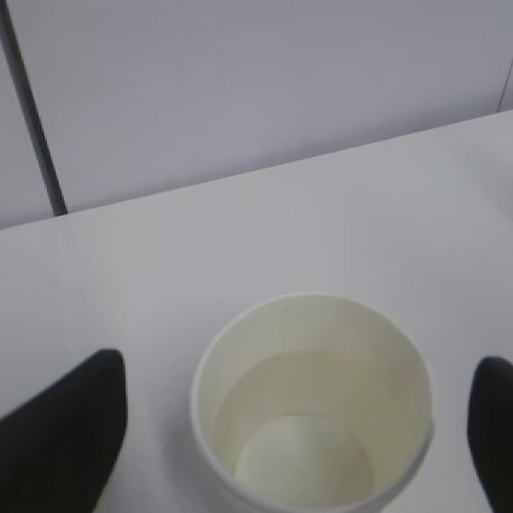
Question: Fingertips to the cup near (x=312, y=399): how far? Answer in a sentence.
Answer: Distance is 107 mm.

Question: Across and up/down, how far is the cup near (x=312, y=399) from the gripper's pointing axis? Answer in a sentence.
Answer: You'd move 5 mm to the right and 69 mm down.

